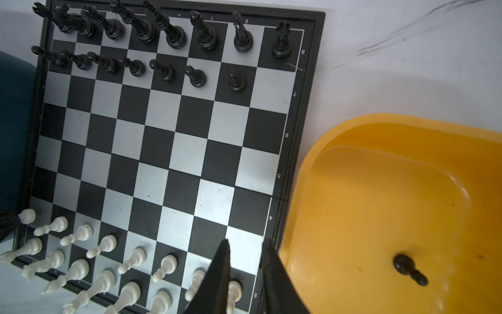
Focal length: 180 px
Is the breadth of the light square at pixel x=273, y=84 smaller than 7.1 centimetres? Yes
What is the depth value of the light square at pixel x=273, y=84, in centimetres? About 16.2 centimetres from the camera.
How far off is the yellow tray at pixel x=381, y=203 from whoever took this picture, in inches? That's 6.3 inches.
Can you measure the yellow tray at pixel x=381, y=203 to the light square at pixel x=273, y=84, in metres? It's about 0.142 metres.
